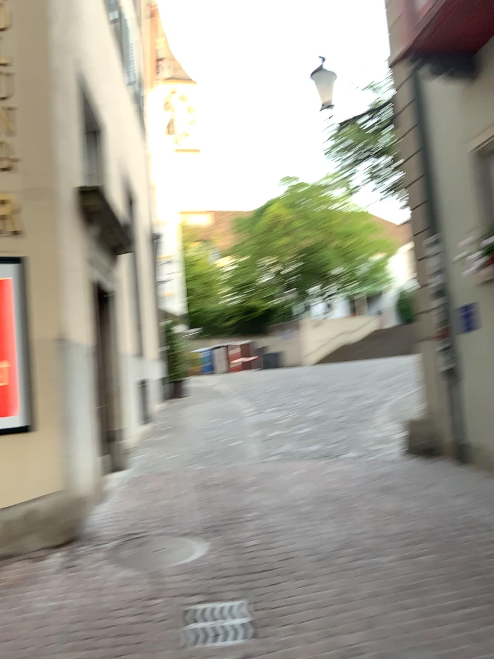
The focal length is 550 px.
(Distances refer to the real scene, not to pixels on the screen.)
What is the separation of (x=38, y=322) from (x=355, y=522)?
3.12m

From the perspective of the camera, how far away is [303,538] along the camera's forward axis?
4.27 metres

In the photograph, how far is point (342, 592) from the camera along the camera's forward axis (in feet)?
11.1

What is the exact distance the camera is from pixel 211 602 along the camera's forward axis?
134 inches

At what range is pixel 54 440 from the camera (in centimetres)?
473

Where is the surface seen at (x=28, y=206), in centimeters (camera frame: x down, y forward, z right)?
(-105, 478, -190)

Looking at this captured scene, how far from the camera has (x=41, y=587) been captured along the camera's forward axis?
370 centimetres

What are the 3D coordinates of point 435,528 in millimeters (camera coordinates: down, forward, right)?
(1528, 4219, 1427)

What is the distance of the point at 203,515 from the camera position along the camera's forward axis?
4.95 meters

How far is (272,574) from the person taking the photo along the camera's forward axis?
3727mm

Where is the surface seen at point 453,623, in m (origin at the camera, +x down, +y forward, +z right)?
(1.55, 2.90, 1.08)

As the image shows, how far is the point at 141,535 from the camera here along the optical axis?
4.54 m

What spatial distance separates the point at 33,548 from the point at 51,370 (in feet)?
4.64

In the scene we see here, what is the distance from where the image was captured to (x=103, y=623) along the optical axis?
3189 mm
